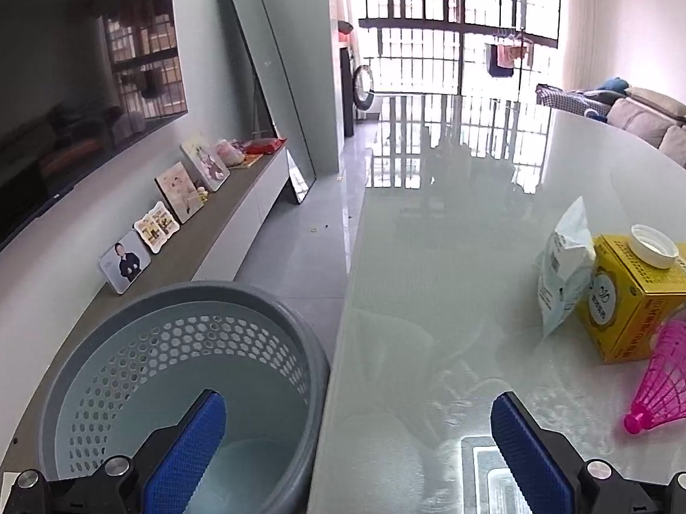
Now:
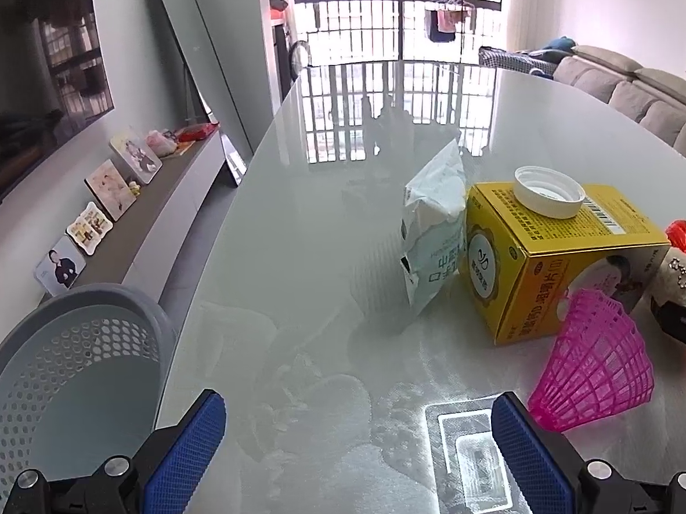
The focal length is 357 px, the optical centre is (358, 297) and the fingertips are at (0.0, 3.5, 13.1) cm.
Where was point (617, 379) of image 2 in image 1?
out of view
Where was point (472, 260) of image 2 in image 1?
[592, 294]
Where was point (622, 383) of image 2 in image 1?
out of view
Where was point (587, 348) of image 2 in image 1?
[675, 364]
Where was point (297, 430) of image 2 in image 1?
[465, 422]
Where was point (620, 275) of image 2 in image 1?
out of view
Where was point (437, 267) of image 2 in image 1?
[573, 298]
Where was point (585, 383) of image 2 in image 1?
[672, 390]
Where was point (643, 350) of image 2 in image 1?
out of view
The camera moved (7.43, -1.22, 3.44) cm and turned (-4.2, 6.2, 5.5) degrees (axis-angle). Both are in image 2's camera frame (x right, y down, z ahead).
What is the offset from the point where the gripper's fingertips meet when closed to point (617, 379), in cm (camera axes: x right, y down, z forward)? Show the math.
In image 1: out of view, so can't triangulate
Depth by eye ≈ 13.0 cm
Right of the camera ≈ 12.0 cm
Down from the camera ≈ 3.8 cm
Offset = (right, down, depth) - fingertips = (12.0, 3.8, 13.0) - (0.0, 3.5, 13.1) = (12.0, 0.3, -0.1) cm
Would the fingertips close on that exact spot? no
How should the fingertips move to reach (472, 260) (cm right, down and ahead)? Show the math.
In image 1: (592, 294)
Lens distortion: too large to triangulate
Depth by eye ≈ 19.8 cm
Right of the camera ≈ 6.6 cm
Down from the camera ≈ -2.1 cm
Offset = (right, down, depth) - fingertips = (6.6, -2.1, 19.8) - (0.0, 3.5, 13.1) = (6.6, -5.6, 6.7) cm
Would the fingertips close on that exact spot? no
